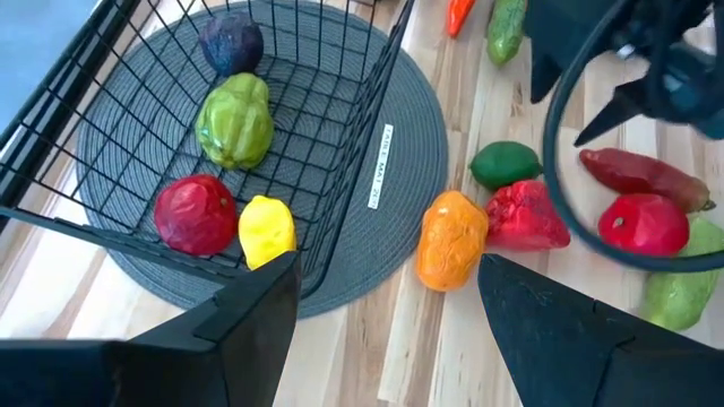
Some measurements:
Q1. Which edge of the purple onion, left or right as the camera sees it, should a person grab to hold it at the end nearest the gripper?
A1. right

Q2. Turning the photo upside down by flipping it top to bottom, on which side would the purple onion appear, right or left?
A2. left

